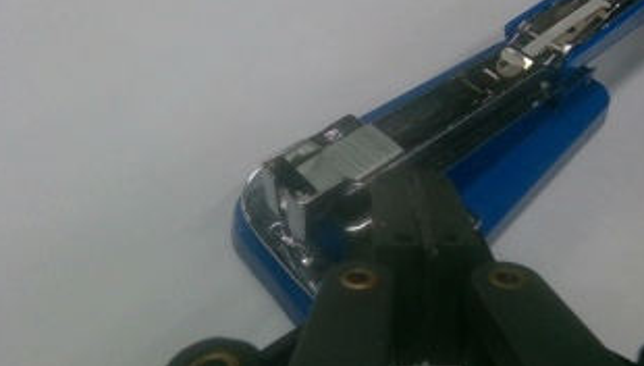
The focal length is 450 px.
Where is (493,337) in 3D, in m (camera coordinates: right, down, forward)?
(0.023, 0.021, 0.059)

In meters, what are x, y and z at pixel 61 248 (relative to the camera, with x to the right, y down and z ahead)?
(-0.073, 0.018, 0.134)

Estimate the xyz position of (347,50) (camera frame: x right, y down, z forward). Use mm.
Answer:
(11, -55, 186)

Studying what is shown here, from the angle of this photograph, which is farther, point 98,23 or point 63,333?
point 98,23

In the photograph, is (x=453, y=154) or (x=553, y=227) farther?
(x=553, y=227)

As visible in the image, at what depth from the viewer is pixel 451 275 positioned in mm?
71

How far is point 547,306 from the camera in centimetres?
6.0

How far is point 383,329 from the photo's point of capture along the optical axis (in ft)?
0.194

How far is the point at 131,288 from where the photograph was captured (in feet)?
0.411

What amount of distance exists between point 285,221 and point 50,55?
0.151 metres

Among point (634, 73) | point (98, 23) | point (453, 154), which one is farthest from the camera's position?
point (98, 23)

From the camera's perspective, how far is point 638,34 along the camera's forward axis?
0.188 m

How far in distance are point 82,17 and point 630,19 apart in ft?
0.720

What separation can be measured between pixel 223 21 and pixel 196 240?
4.31 inches

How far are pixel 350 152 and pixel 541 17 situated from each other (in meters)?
0.096

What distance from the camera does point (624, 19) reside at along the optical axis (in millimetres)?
142

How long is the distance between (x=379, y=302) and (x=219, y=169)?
0.097 metres

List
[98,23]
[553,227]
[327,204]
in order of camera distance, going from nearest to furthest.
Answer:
[327,204] < [553,227] < [98,23]

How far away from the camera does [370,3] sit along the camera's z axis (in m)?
0.207

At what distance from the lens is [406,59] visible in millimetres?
182

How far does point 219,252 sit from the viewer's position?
0.429 ft

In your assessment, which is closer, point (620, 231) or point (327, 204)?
point (327, 204)

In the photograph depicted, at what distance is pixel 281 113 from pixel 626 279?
0.399 ft
